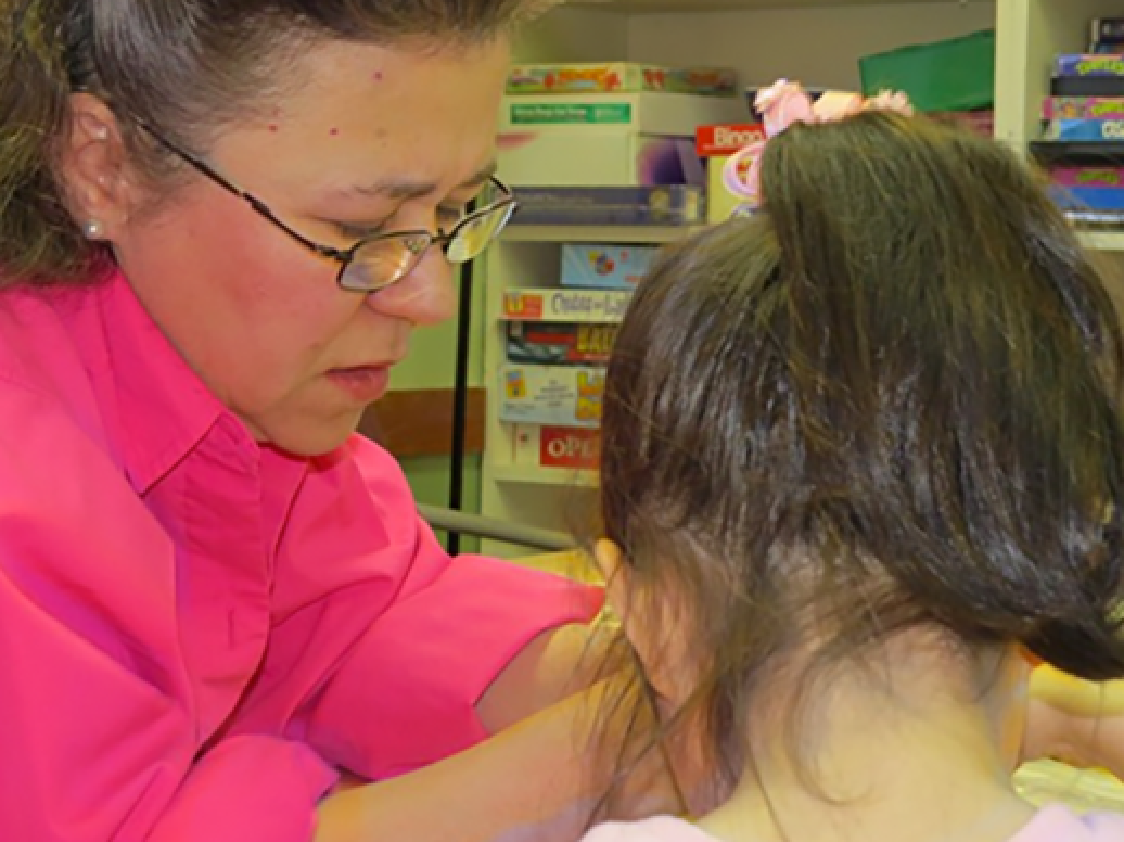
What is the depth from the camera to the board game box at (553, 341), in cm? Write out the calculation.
Edge pixels: (504, 342), (612, 345)
Actual size across the view ~ 15.7 cm
Size in pixels = sqrt((612 - 504)**2 + (345 - 342)**2) = 108 px
Focal length ~ 1940 px
Depth = focal length * actual size / size in pixels = 1940 * 15.7 / 108 = 282.0 cm
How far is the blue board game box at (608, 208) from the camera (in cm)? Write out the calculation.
Edge pixels: (516, 206), (704, 204)
Actual size across the view ~ 26.1 cm
Size in pixels = sqrt((704 - 516)**2 + (206 - 204)**2) = 188 px
Depth = focal length * actual size / size in pixels = 1940 * 26.1 / 188 = 269.3 cm
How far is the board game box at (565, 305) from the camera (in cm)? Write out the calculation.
Edge pixels: (500, 303), (627, 307)
Actual size across the view ~ 18.2 cm
Size in pixels = sqrt((627 - 500)**2 + (307 - 303)**2) = 127 px
Depth = focal length * actual size / size in pixels = 1940 * 18.2 / 127 = 278.0 cm
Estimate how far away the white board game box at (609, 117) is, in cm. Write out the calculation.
Edge pixels: (504, 110), (748, 116)
Actual size across the view ~ 34.4 cm
Size in pixels = sqrt((748 - 504)**2 + (116 - 110)**2) = 244 px
Depth = focal length * actual size / size in pixels = 1940 * 34.4 / 244 = 273.5 cm
